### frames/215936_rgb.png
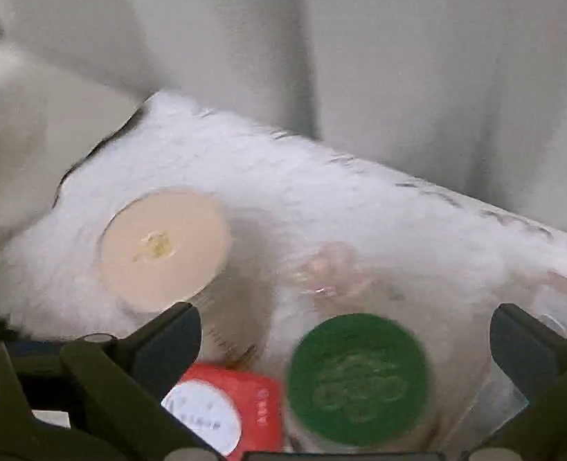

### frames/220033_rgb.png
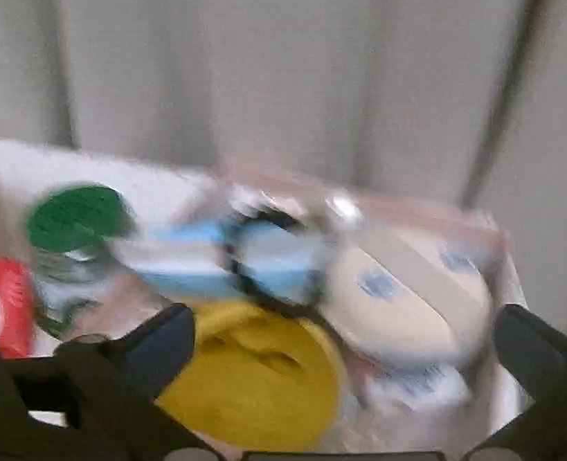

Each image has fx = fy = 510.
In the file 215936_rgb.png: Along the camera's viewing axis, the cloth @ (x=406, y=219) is 36.5 cm out.
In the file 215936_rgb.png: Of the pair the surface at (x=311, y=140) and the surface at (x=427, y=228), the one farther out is the surface at (x=311, y=140).
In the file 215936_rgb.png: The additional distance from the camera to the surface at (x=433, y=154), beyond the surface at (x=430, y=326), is 6.2 cm.
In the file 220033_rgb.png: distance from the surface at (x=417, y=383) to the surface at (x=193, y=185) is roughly 29.7 cm
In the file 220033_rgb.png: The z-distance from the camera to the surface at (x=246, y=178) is 36.8 cm.
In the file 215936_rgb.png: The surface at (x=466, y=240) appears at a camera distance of 34.9 cm.
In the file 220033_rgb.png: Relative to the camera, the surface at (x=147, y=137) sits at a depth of 49.6 cm.
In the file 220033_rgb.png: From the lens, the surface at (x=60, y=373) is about 8.2 cm away.
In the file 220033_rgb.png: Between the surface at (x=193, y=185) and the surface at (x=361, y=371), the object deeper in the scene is the surface at (x=193, y=185).
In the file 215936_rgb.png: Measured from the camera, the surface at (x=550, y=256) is 33.3 cm away.
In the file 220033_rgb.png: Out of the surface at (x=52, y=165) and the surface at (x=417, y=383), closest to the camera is the surface at (x=417, y=383).
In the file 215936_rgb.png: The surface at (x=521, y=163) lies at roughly 33.9 cm from the camera.
